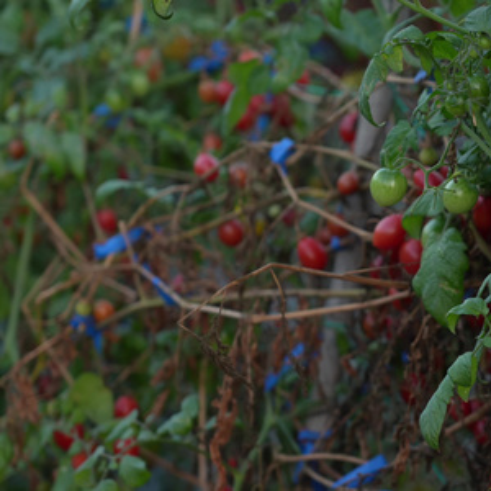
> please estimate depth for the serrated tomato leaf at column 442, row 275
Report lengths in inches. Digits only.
47.3
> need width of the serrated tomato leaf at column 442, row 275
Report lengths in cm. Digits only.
3.7
